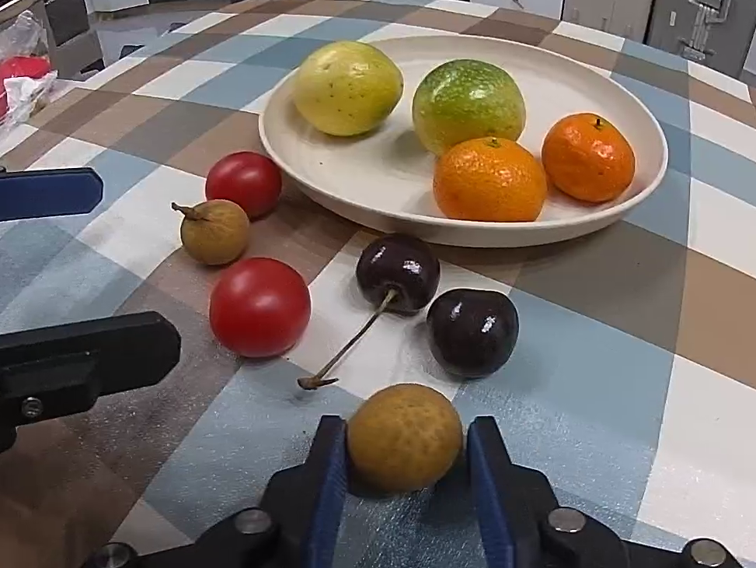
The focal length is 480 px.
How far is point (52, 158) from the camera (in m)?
0.287
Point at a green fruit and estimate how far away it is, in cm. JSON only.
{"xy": [468, 98], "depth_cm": 19.9}
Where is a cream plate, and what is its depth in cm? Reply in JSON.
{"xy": [373, 178], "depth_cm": 23.8}
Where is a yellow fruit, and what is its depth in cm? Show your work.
Pixel: (407, 431)
Edges: (379, 391), (430, 484)
Size in pixels = sqrt((430 - 379)^2 + (484 - 391)^2) = 106 px
Physical size: about 2.8 cm
Distance from the camera = focal length * physical size / size in pixels = 480 * 2.8 / 106 = 12.7 cm
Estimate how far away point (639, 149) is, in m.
0.236
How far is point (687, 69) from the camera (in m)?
0.381
